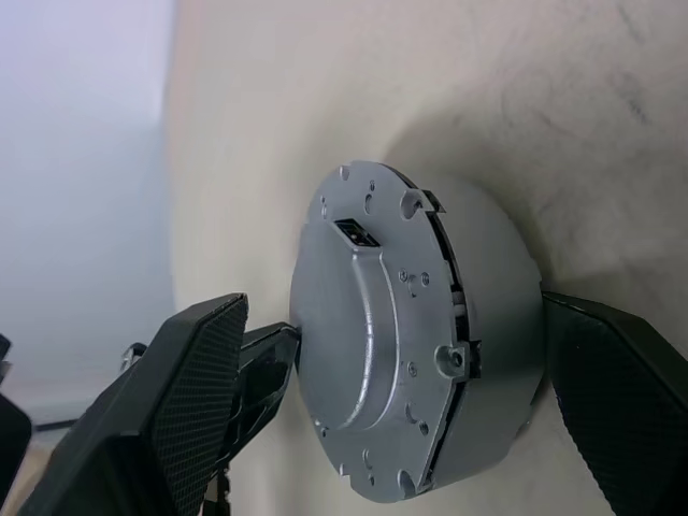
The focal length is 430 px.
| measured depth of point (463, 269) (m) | 0.08 |
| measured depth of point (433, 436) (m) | 0.08 |
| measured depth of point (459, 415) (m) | 0.08 |
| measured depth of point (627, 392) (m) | 0.07 |
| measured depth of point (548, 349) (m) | 0.09 |
